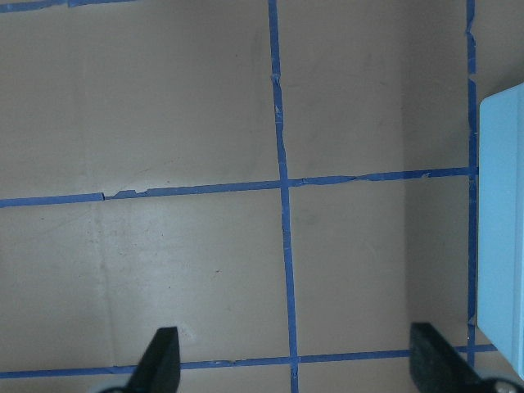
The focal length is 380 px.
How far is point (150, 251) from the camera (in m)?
0.499
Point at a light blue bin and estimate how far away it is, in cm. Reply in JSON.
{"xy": [501, 198], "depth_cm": 43.4}
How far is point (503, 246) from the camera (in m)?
0.432
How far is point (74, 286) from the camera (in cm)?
50.6
